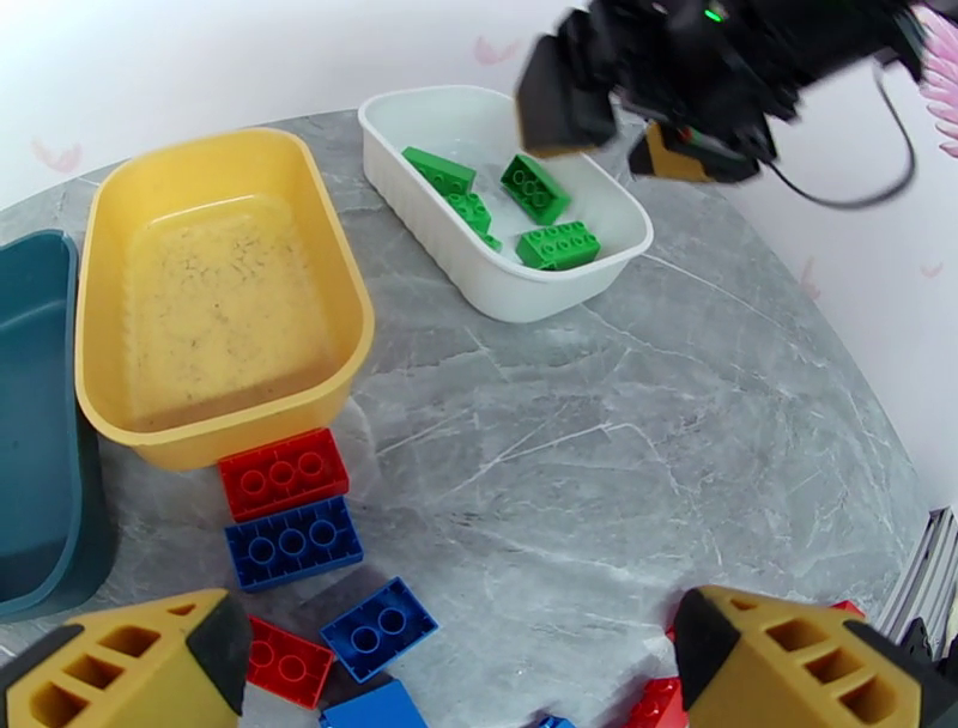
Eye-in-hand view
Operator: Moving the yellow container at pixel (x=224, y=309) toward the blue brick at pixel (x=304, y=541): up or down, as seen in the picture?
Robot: Down.
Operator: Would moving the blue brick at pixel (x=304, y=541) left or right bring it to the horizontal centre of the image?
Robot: Right.
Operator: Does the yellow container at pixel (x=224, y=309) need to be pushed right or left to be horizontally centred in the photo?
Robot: Right.
